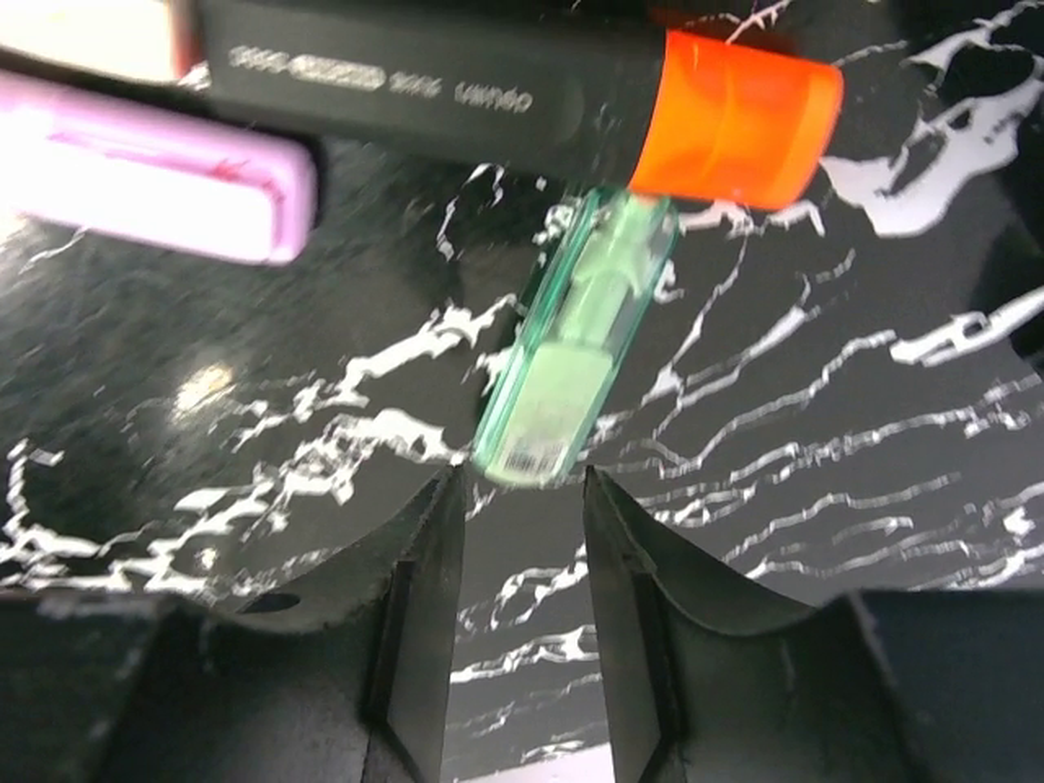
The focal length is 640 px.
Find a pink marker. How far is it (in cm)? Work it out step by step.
Pixel: (115, 167)
Edge pixels: (134, 241), (165, 111)
Size in the image = sqrt((165 - 134)**2 + (241 - 111)**2) = 134 px
Physical size ~ 2.4 cm
Distance = focal length * physical size / size in the image = 640 * 2.4 / 134 = 11.5 cm
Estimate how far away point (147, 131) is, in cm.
10.6
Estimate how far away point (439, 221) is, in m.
0.135
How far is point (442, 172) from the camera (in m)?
0.127
